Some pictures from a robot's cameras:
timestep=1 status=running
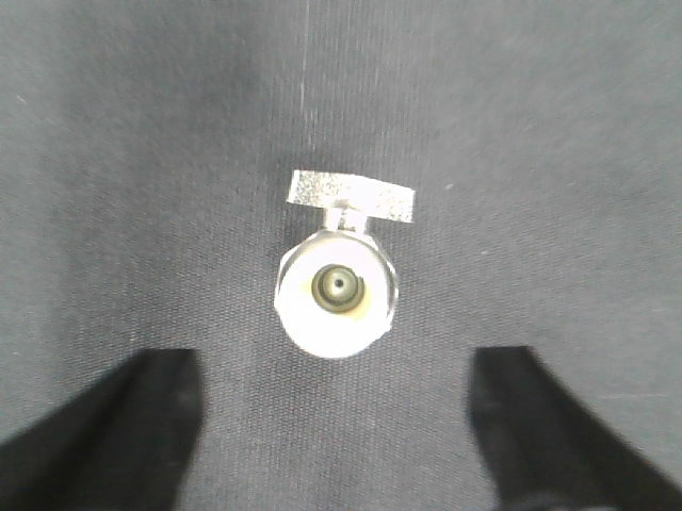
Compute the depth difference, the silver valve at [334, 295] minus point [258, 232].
-0.07 m.
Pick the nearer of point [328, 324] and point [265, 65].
Point [328, 324].
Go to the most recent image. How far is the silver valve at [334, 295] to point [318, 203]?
0.04 m.
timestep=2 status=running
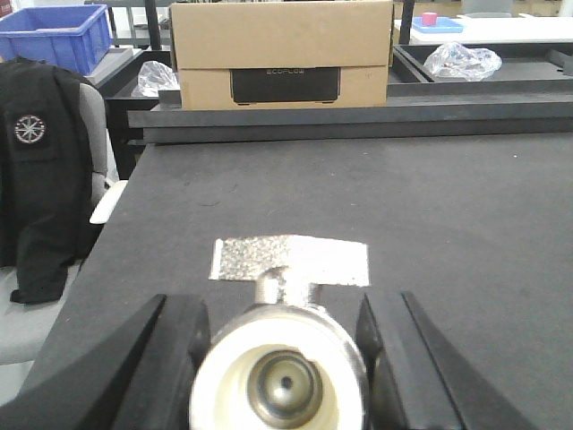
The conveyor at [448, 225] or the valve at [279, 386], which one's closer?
The valve.
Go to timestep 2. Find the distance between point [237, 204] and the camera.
0.79 m.
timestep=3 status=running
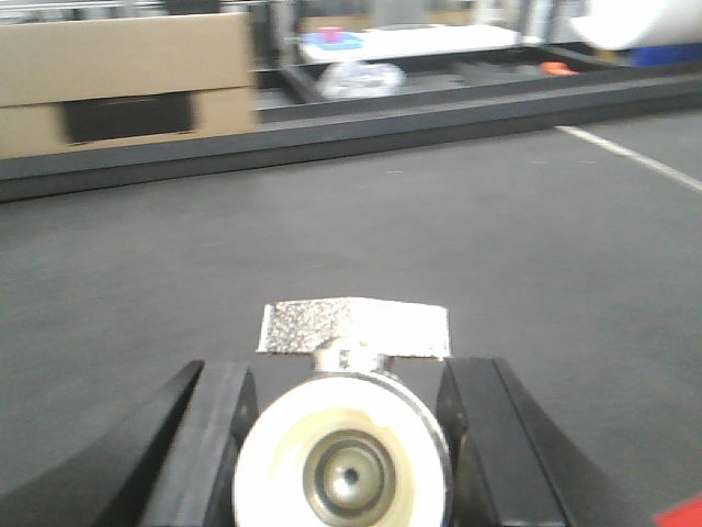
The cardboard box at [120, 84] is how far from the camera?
0.99 m.
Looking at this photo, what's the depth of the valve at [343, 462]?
0.10 m.
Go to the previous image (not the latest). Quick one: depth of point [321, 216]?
0.76 m.
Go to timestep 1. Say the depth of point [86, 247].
0.25 m.
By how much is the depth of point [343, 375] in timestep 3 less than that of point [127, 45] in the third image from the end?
0.13 m.
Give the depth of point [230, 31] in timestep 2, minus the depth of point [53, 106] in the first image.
0.65 m.
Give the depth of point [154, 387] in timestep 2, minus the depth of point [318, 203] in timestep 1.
-0.12 m.
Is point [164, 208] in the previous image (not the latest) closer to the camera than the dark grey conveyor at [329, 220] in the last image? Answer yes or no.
Yes.
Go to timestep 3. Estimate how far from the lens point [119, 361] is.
0.62 m.
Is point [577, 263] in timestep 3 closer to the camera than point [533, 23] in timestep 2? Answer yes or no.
Yes.
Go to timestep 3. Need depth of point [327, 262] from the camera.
0.79 m.
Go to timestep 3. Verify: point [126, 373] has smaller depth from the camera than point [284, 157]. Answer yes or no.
Yes.
